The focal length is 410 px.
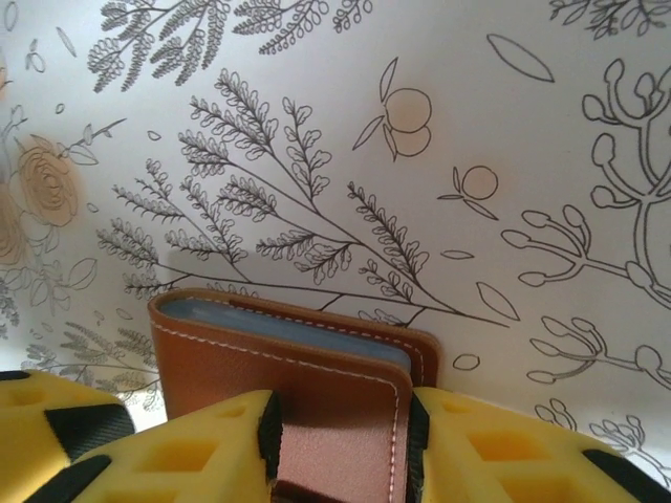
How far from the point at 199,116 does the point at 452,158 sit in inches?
2.46

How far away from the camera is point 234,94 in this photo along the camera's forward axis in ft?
0.315

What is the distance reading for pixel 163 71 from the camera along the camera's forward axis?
101 mm

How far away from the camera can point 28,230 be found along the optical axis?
14.4 cm

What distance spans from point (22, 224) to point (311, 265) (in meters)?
0.115

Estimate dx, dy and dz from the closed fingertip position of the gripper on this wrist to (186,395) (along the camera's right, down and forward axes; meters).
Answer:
(-0.040, 0.001, 0.011)

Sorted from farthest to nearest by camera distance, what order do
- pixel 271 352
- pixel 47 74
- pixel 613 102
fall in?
pixel 47 74, pixel 271 352, pixel 613 102

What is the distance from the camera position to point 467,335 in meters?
0.092

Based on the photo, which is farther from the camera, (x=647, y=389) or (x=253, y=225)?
(x=253, y=225)

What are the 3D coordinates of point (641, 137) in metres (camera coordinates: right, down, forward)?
(0.051, -0.019, 0.069)

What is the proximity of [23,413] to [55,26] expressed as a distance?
0.109 m

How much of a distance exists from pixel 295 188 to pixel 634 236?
0.228ft

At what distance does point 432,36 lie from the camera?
7.6 cm

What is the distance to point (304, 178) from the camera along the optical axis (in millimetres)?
96

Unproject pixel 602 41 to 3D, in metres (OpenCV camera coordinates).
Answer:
(0.043, -0.035, 0.067)

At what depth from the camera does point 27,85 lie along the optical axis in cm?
12.2

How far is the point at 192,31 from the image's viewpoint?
0.095 meters

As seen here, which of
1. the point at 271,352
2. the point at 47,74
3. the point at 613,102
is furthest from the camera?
the point at 47,74

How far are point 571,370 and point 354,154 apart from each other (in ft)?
0.214

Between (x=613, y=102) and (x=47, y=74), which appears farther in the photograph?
(x=47, y=74)

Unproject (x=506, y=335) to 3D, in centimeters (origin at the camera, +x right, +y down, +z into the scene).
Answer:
(3.7, 1.8, 8.9)

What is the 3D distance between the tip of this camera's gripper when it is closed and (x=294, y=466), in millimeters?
20

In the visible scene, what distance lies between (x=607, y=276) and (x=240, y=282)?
0.284 feet

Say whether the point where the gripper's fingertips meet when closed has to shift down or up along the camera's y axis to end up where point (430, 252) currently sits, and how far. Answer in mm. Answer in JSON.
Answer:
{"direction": "up", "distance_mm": 35}

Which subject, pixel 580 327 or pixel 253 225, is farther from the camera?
pixel 253 225

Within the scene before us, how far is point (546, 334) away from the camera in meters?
0.085

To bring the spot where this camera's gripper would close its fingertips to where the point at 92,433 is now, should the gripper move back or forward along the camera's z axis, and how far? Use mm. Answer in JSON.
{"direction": "forward", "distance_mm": 35}
